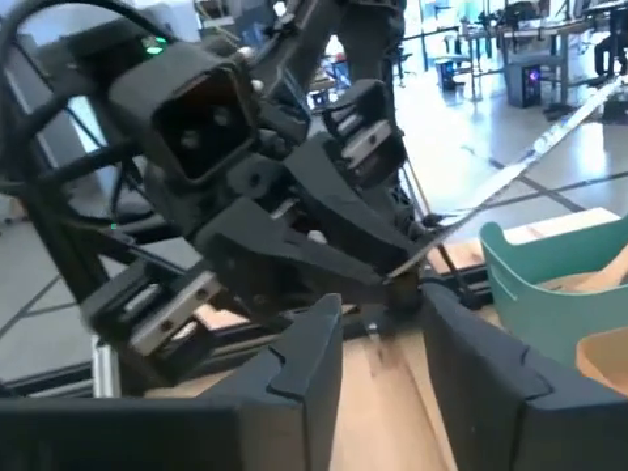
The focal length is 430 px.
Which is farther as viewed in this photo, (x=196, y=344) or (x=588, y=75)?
(x=588, y=75)

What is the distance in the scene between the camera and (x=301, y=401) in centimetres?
5.7

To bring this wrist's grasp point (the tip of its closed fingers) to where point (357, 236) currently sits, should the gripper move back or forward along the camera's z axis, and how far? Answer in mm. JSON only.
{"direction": "forward", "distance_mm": 67}

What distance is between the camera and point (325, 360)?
72mm

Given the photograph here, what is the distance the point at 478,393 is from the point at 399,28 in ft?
1.461

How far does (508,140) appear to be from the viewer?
3.872 m

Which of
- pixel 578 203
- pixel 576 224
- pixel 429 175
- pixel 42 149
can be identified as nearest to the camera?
pixel 42 149

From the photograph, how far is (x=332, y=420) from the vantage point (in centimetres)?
8.7

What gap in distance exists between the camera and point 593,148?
126.97 inches

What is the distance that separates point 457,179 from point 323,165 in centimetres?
335.6

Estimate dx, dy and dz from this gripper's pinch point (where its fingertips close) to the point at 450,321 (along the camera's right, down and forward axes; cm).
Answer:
(0.9, -0.1, -2.2)

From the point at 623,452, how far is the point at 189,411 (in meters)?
0.041

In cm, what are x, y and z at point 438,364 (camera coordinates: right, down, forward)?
(2.8, 2.8, 9.1)

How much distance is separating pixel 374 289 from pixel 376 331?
0.394 meters

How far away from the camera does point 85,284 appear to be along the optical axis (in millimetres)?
501

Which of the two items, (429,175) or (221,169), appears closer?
(221,169)

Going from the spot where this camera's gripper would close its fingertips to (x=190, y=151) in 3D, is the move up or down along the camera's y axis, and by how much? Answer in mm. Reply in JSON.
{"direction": "up", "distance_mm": 57}

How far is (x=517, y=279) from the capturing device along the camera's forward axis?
39.6cm

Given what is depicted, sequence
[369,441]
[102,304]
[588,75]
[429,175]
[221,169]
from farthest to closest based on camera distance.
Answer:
1. [588,75]
2. [429,175]
3. [369,441]
4. [221,169]
5. [102,304]

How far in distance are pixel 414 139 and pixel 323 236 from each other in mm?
4608

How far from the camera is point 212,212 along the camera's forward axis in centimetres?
20.6

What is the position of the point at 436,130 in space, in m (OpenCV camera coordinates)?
(1.404, -1.202, 4.739)

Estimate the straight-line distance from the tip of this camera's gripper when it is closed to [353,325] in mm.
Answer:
459

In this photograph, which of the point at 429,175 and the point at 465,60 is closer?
the point at 429,175

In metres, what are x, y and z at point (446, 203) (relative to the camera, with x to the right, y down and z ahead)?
(0.955, -0.230, 2.968)

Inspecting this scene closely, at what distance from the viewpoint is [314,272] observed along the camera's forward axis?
6.64 inches

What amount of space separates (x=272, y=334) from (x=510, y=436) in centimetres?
55.2
